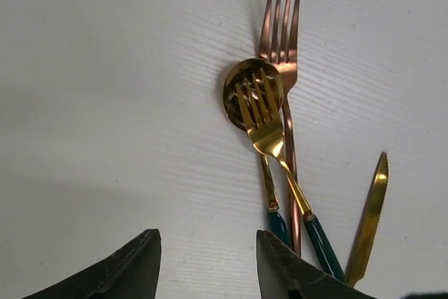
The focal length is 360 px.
From the camera's perspective, is 'to the left of the gold fork seen at (267, 125)' a wrong description of where the gold knife seen at (370, 216) is? -> yes
From which side of the photo should a sideways-moving cover start so that the gold fork seen at (267, 125) stays visible longer than the gold knife seen at (370, 216), left or right? -> right
Which is safer from a crop that removes the bottom part of the photo, the gold knife seen at (370, 216) or the copper fork seen at (283, 39)? -> the copper fork
If the gripper closed right now aiming at the copper fork seen at (283, 39), on which side of the gripper, from the camera's view, would the copper fork seen at (283, 39) be left behind, left or right? -> right
